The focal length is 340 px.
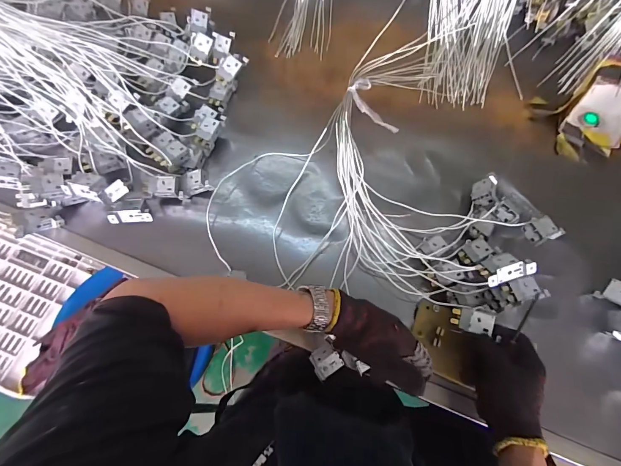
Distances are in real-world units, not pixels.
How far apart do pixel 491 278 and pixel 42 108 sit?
0.77m

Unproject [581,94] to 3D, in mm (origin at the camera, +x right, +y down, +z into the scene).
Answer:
(493, -253, 617)

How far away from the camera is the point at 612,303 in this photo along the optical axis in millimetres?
520

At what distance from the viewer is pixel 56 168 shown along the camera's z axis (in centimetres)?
55.3

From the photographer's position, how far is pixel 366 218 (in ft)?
1.83

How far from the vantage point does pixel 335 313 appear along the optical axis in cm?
39.2

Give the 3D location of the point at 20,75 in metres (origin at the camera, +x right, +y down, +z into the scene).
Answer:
(-0.445, -0.242, 0.517)

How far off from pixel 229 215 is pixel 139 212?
143mm

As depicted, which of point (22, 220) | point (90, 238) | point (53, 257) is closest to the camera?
point (22, 220)

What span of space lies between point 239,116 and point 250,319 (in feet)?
1.59

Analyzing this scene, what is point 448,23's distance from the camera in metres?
0.66

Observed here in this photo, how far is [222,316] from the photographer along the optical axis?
358 millimetres

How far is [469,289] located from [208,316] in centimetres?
38.8

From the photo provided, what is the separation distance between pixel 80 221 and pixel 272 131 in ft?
1.28

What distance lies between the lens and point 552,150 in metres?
0.66

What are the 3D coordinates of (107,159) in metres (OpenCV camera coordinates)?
(-0.349, -0.127, 0.581)

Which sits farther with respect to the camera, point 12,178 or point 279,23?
point 279,23

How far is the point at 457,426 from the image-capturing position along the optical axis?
55.9 cm

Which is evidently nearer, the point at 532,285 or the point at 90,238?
the point at 532,285

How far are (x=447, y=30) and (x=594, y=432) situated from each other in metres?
0.72

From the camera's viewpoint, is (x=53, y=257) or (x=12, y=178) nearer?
(x=12, y=178)

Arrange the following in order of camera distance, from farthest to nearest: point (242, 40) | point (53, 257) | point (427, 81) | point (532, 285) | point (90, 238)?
1. point (242, 40)
2. point (53, 257)
3. point (427, 81)
4. point (90, 238)
5. point (532, 285)

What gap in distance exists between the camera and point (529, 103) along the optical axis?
706mm
